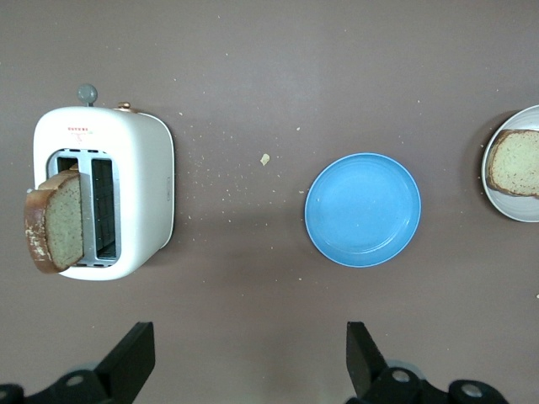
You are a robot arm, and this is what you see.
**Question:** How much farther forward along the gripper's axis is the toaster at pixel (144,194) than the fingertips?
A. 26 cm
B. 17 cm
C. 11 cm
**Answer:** A

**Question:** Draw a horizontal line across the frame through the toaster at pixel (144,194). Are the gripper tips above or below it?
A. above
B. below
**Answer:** B

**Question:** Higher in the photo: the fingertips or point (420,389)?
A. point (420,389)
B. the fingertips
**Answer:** B

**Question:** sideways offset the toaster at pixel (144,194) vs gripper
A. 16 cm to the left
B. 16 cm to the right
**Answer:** A

